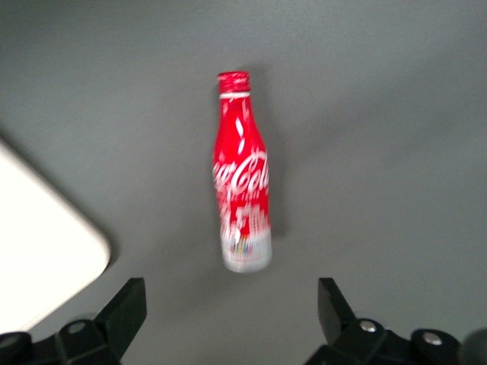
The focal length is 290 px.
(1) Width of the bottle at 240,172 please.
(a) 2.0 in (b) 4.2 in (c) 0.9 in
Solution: a
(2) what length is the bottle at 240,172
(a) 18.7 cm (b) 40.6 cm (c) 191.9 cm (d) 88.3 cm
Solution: a
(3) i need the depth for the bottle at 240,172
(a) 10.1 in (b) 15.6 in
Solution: a
